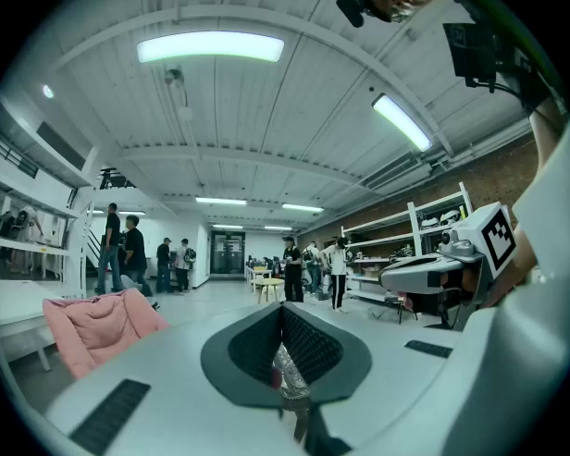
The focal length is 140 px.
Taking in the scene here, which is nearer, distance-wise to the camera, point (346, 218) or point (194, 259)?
point (194, 259)

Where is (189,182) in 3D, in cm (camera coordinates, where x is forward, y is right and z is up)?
(298.8, -236.3, 114.3)

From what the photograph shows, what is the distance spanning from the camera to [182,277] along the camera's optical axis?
136.59 inches

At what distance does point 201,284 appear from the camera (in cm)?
468.6

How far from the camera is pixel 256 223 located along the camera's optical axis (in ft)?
18.12

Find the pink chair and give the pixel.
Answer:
(93, 325)

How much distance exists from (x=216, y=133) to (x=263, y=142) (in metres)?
0.75

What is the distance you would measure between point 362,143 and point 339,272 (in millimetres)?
2407

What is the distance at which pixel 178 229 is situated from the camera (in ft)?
13.74

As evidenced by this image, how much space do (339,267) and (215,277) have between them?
5237 mm

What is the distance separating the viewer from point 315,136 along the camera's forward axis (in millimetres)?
1975

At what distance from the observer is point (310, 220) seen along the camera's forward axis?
5.47 m

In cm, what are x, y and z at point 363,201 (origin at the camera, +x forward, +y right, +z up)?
(396.9, 239.8, 83.5)

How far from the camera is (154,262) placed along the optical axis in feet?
11.77

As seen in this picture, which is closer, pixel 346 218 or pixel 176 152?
pixel 176 152

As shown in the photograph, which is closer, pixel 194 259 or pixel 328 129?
pixel 328 129

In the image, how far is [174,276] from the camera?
379.2 centimetres

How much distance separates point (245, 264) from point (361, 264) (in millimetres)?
4133
